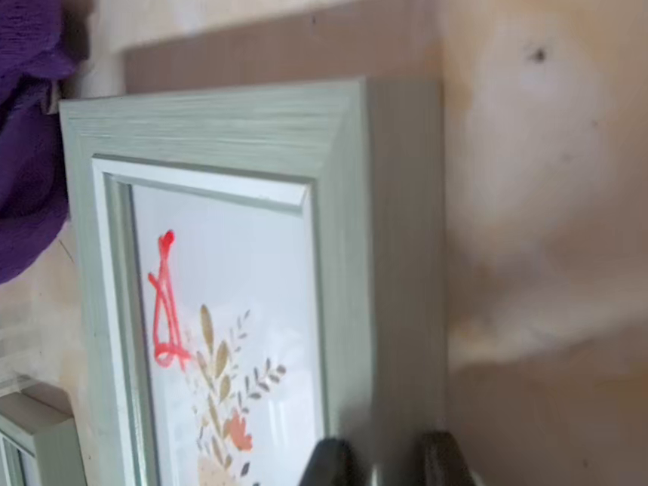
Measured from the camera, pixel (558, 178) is 7.5cm away.
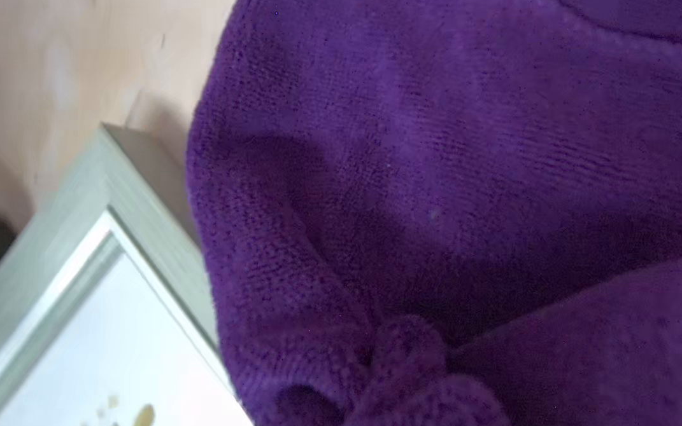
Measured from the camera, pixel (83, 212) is 14.9cm away.
